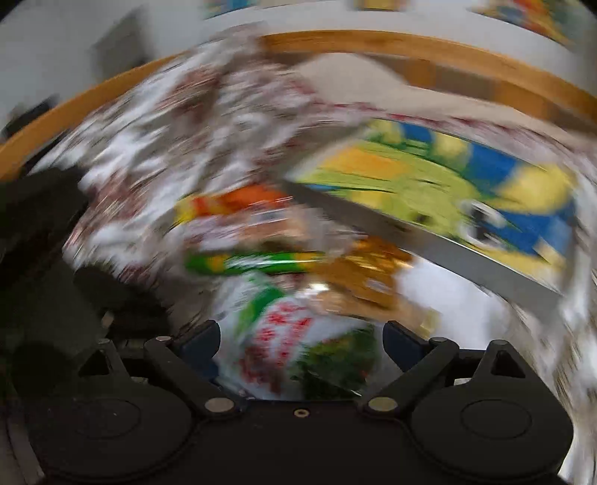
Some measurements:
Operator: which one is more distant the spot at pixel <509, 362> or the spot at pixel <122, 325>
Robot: the spot at pixel <122, 325>
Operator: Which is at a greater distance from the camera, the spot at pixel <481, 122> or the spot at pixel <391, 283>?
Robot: the spot at pixel <481, 122>
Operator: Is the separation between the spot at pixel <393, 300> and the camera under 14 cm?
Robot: no
